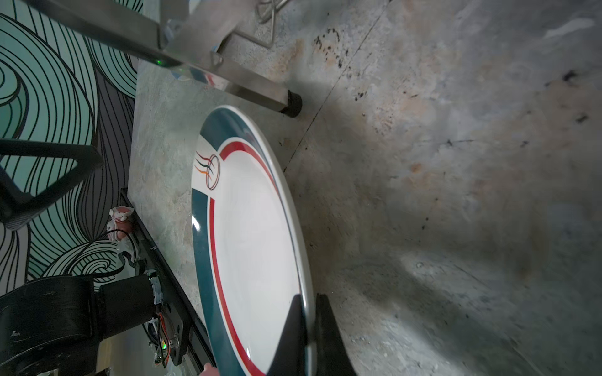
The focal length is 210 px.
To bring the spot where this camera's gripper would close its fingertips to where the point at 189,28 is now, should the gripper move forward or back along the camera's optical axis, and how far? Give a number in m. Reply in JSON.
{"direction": "back", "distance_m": 0.019}

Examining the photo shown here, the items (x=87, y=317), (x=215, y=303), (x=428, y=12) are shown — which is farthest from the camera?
(x=87, y=317)

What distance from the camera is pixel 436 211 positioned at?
3.92 inches

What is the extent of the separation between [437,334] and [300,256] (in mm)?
79

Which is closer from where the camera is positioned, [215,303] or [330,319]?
[330,319]

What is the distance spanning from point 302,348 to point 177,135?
313 millimetres

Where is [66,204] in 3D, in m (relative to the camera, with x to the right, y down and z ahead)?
(-0.509, 0.038, 0.442)

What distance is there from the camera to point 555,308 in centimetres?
7.6

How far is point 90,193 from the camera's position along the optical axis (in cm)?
46.4

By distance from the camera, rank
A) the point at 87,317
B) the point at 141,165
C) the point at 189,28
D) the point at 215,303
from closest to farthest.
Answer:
the point at 189,28
the point at 215,303
the point at 87,317
the point at 141,165

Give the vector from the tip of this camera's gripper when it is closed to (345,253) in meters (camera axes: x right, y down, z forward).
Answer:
(0.023, -0.011, 0.035)

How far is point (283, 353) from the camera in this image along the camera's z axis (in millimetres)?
62

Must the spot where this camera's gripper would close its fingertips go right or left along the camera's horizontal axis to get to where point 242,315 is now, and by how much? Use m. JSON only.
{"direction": "left", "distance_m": 0.055}

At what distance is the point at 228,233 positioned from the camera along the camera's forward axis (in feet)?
0.636

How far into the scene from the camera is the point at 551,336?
7.7 centimetres

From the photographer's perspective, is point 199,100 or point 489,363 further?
point 199,100

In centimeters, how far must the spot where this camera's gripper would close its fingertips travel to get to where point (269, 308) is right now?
7.1

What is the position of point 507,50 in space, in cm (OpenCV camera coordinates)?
(7.9, -5.0, 8.4)

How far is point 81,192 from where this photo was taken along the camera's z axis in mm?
452

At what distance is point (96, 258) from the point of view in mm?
504

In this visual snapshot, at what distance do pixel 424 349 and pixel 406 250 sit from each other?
4.5cm

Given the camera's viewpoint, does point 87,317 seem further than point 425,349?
Yes

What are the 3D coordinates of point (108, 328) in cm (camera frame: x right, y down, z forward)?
(-24.4, 16.3, 25.6)

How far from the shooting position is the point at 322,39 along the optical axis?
0.140 m

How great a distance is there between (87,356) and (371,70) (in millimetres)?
389

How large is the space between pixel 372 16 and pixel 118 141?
1.911 ft

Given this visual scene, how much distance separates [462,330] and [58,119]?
0.648 meters
